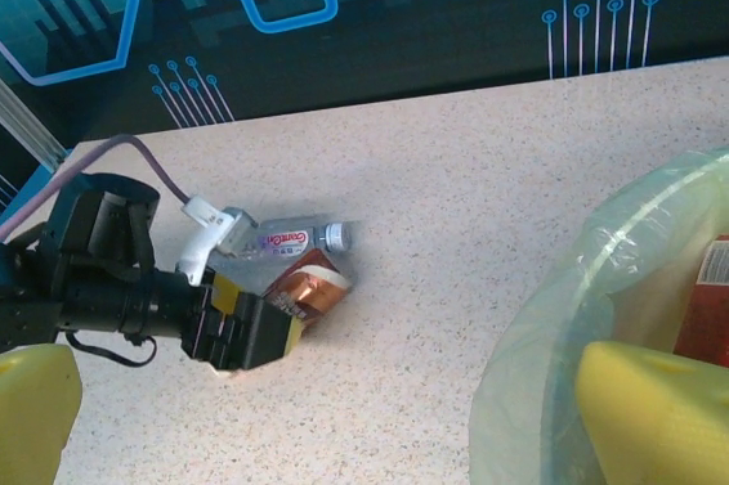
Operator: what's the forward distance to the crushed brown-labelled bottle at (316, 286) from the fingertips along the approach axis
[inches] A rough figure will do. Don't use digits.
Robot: thirteen inches
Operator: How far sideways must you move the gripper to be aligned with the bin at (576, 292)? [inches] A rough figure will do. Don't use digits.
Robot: three inches right
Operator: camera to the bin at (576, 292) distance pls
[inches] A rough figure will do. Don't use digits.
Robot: six inches
